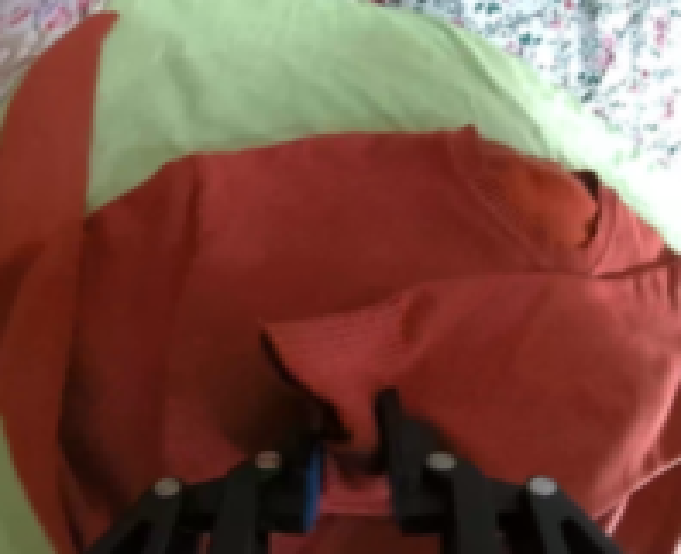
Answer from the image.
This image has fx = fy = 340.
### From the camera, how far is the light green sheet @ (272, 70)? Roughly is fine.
I'd estimate 191 millimetres.

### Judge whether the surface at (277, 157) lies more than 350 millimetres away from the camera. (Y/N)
N.

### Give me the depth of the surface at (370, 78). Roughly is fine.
205 millimetres.

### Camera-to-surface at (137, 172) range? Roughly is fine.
About 145 millimetres from the camera.

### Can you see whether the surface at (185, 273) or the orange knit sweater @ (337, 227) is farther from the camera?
The orange knit sweater @ (337, 227).

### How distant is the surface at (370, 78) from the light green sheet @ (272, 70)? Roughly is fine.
Roughly 66 millimetres.

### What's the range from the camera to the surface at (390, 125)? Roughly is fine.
It's roughly 192 millimetres from the lens.

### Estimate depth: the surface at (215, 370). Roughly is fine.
I'd say 107 millimetres.

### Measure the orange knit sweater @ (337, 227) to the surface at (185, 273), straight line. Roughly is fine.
About 66 millimetres.

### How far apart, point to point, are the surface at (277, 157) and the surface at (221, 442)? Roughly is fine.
My estimate is 129 millimetres.

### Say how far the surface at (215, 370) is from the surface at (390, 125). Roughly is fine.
About 168 millimetres apart.

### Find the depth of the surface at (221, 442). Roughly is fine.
It's about 95 millimetres away.

